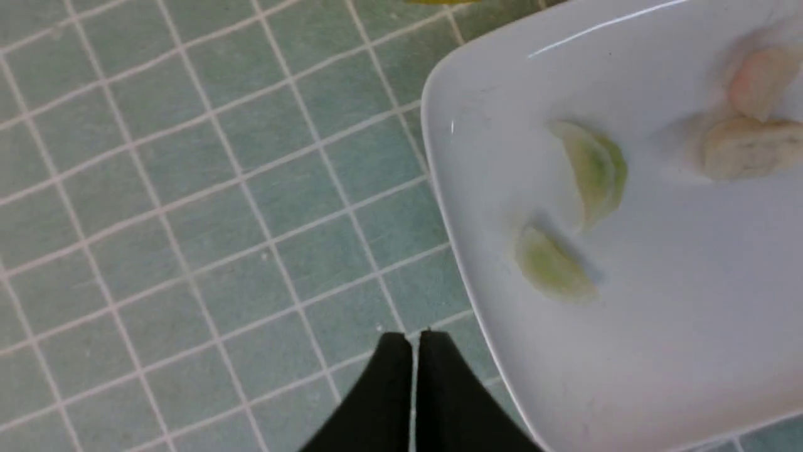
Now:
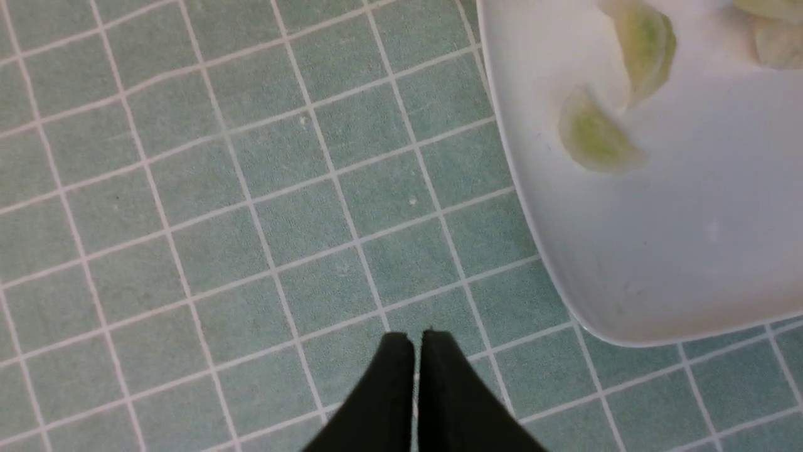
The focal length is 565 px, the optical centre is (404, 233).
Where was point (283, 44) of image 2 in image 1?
[239, 184]
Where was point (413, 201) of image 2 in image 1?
[379, 327]
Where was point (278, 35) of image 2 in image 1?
[233, 175]
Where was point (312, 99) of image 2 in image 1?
[273, 234]
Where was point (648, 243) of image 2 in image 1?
[606, 359]
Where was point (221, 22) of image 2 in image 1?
[177, 163]
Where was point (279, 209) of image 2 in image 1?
[247, 345]
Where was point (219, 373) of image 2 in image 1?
out of view
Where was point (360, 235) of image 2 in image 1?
[329, 364]
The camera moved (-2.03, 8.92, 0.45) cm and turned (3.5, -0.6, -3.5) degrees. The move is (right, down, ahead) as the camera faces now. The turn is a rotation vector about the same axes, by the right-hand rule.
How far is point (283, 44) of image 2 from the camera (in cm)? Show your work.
Same point in image 1: (239, 184)
Lens distortion: small
Without the rotation = (239, 184) rotated by (-3.5, 0.6, 3.5) degrees = (248, 209)
Disparity in y = 209 - 44 = 165 px
Pixels from centre = 209 - 233 = -24 px
Depth = (focal length * move down - pixels from centre * move ahead) / disparity = (565 * 8.92 - (-24) * 0.45) / 165 = (5039.8 - (-10.8)) / 165 = 5050.6 / 165 = 30.6 cm
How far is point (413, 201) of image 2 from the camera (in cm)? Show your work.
Same point in image 1: (379, 327)
Lens distortion: small
Without the rotation = (379, 327) rotated by (-3.5, 0.6, 3.5) degrees = (378, 361)
Disparity in y = 361 - 201 = 160 px
Pixels from centre = 361 - 233 = 128 px
Depth = (focal length * move down - pixels from centre * move ahead) / disparity = (565 * 8.92 - 128 * 0.45) / 160 = (5039.8 - 57.6) / 160 = 4982.2 / 160 = 31.1 cm
